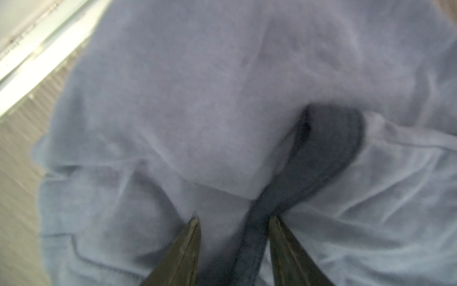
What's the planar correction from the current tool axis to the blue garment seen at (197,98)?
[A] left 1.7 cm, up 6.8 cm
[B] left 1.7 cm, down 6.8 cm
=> A
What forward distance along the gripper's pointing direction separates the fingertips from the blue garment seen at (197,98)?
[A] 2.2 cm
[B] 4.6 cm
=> A
